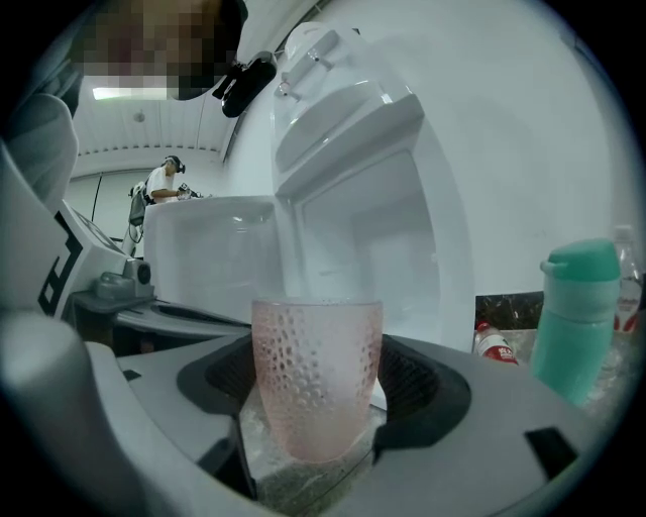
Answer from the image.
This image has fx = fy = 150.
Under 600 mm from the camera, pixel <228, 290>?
yep
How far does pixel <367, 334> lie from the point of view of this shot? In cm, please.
~7.1 cm
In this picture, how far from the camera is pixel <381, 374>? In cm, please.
~7.3 cm
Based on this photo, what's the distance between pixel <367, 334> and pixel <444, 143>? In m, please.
~0.201 m
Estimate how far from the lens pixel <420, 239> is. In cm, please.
~28.3 cm
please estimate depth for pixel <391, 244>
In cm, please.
~33.4 cm
